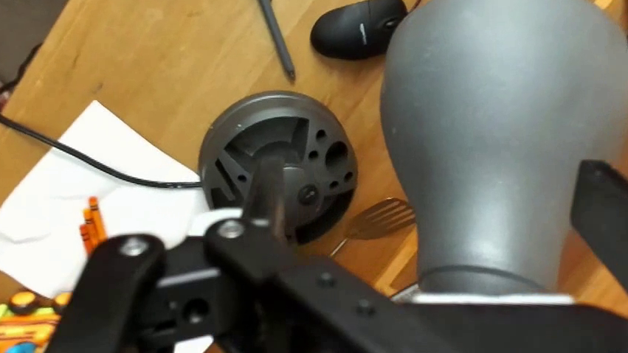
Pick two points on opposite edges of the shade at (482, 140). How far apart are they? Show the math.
Physical size ≈ 10.5 cm
Endpoints: (385, 140), (623, 140)
Size in pixels = 623 - 385 = 238 px
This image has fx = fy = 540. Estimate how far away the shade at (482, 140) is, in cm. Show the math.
Distance from the camera = focal length × physical size / size in pixels = 540 × 10.5 / 238 = 23.8 cm
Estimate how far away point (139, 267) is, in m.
0.100
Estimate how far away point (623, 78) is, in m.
0.242
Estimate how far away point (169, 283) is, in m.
0.109
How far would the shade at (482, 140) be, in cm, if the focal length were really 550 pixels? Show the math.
Distance from the camera = focal length × physical size / size in pixels = 550 × 10.5 / 238 = 24.3 cm
